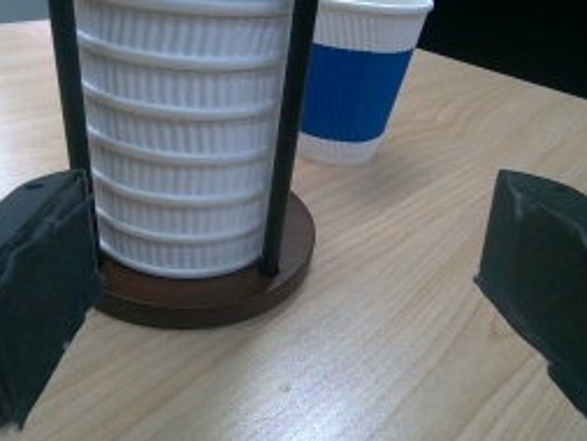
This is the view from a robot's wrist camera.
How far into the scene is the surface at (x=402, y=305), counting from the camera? 19.9 cm from the camera.
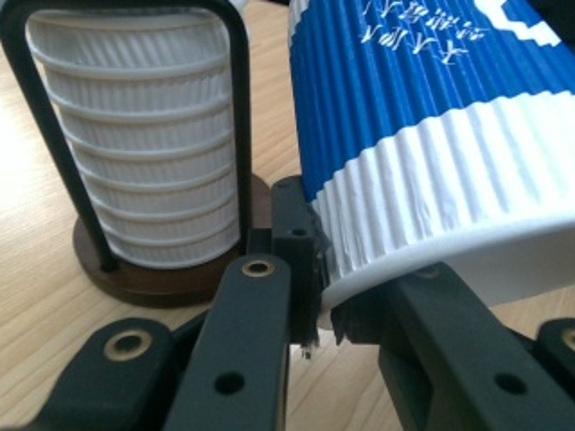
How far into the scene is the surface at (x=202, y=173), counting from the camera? 15.5 cm from the camera.
